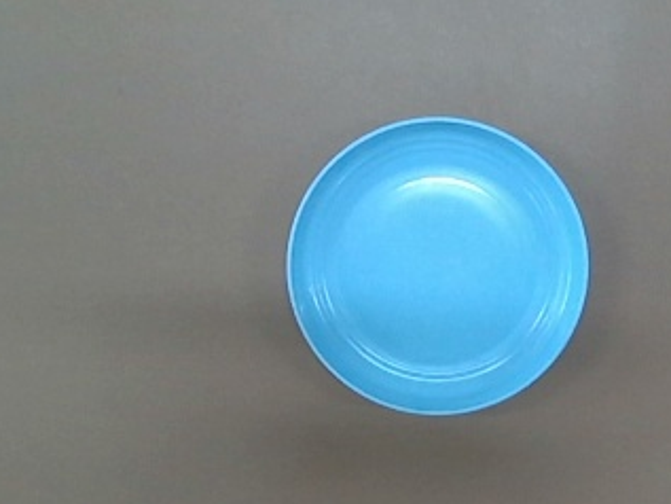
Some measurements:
Question: So how far away from us is point (x=255, y=278) in this picture?
Answer: Approx. 57.3 cm.

Question: So how far away from us is point (x=369, y=350) in this picture?
Answer: Approx. 55.8 cm.

Question: So how far away from us is point (x=341, y=390) in this picture?
Answer: Approx. 57.6 cm.

Question: So how far away from us is point (x=343, y=51) in this picture?
Answer: Approx. 54.8 cm.

Question: So how far away from us is point (x=473, y=502) in this picture?
Answer: Approx. 57.6 cm.

